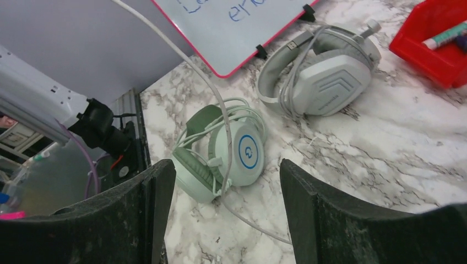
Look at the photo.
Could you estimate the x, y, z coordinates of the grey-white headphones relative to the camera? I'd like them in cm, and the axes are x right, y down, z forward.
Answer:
[13.2, -7.6, 33.6]
